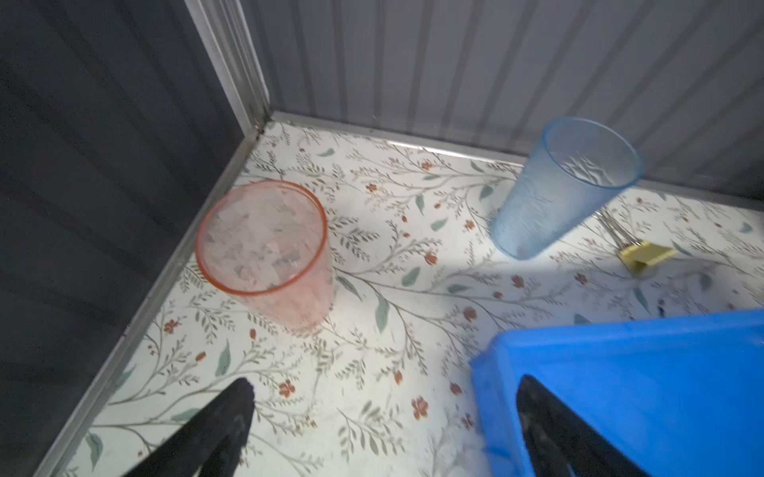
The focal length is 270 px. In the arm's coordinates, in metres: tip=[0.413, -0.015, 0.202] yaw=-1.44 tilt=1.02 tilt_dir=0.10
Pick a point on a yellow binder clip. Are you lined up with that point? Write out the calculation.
Yellow binder clip: pixel (643, 251)
Going straight down, the gripper lands at: (369, 408)
Offset right in the picture ~ 0.343 m
Offset up in the picture ~ 0.158 m
Picture right, in the arm's axes = (cos(yaw), sin(yaw)) = (cos(-1.44), sin(-1.44)) = (0.130, -0.991)
Picture up, in the arm's axes = (-sin(yaw), cos(yaw)) = (0.991, 0.130)
Move = offset right * picture right + offset up * picture up = 0.343 * (0.130, -0.991) + 0.158 * (0.991, 0.130) = (0.201, -0.319) m
New position = tip + move = (0.413, -0.015) + (0.201, -0.319) = (0.614, -0.334) m
Length of the move = sqrt(0.201**2 + (-0.319)**2) = 0.377 m
Lined up (within 0.02 m)? 0.377 >= 0.02, so no
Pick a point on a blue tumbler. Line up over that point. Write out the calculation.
Blue tumbler: pixel (566, 186)
Going straight down, the gripper lands at: (369, 408)
Offset right in the picture ~ 0.160 m
Offset up in the picture ~ 0.146 m
Picture right, in the arm's axes = (cos(yaw), sin(yaw)) = (cos(-1.44), sin(-1.44)) = (0.130, -0.991)
Picture up, in the arm's axes = (-sin(yaw), cos(yaw)) = (0.991, 0.130)
Move = offset right * picture right + offset up * picture up = 0.160 * (0.130, -0.991) + 0.146 * (0.991, 0.130) = (0.165, -0.140) m
New position = tip + move = (0.413, -0.015) + (0.165, -0.140) = (0.578, -0.155) m
Length of the move = sqrt(0.165**2 + (-0.140)**2) = 0.216 m
Already lined up (within 0.02 m)? 0.216 >= 0.02, so no
